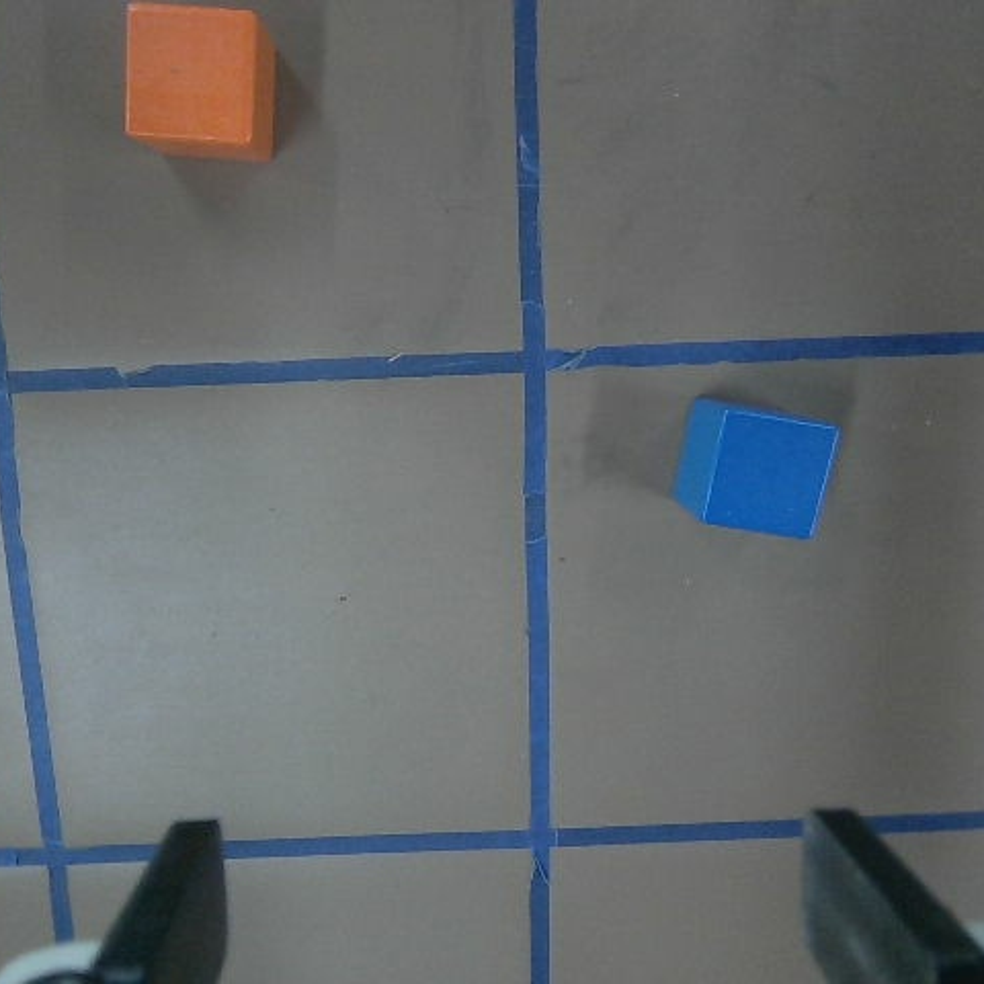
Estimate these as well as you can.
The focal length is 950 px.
**Question:** With the camera turning leftward, would whatever is at the centre of the current view leave the shot earlier or later than the orange block at pixel x=197, y=60?
**Answer:** earlier

**Question:** Suppose the blue block at pixel x=753, y=466 leans over sideways onto the orange block at pixel x=197, y=60. Which side of the blue block at pixel x=753, y=466 should be propped, left or right, camera's view?
**Answer:** left

